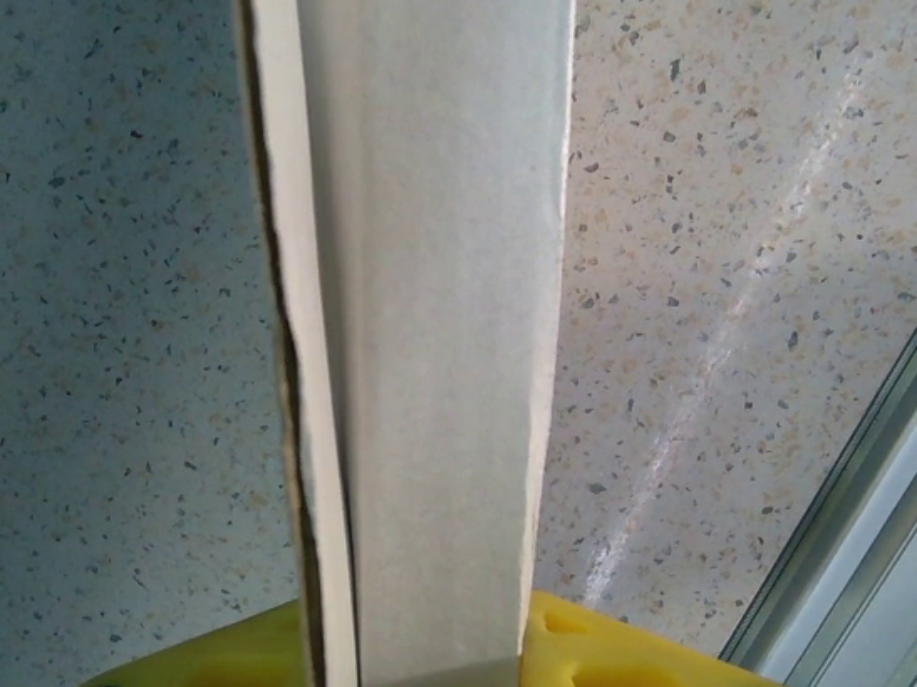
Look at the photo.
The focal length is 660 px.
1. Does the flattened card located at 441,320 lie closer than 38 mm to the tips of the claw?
no
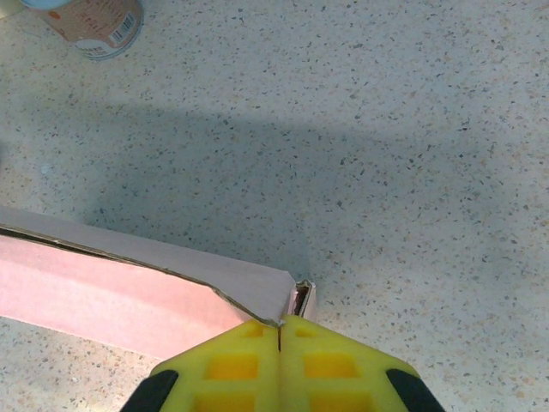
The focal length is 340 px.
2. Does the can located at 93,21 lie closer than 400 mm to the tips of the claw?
yes
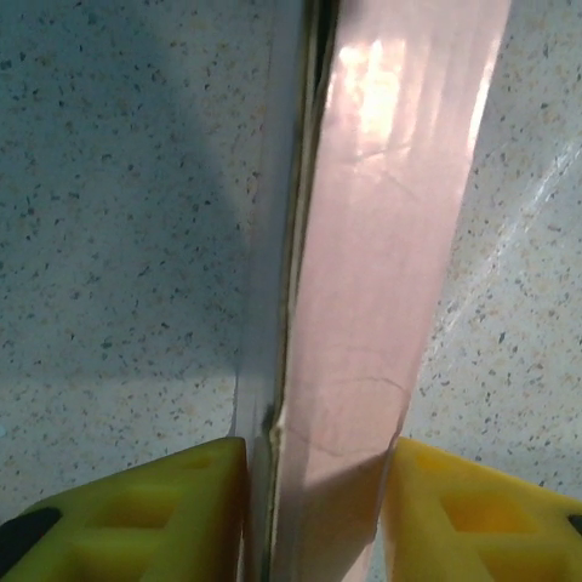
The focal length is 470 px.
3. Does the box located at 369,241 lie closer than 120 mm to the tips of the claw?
yes
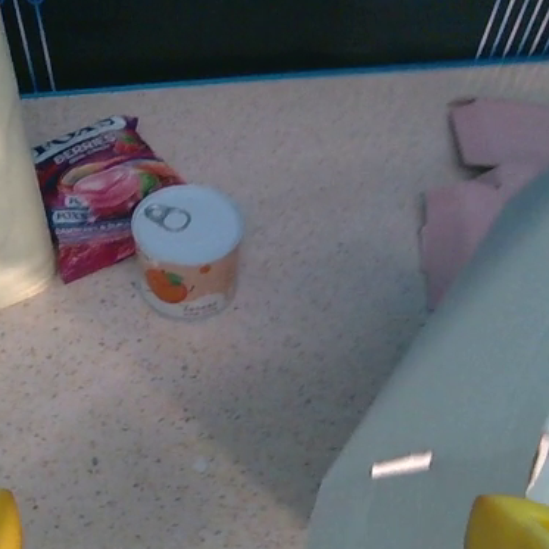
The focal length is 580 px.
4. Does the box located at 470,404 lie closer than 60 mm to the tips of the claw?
no
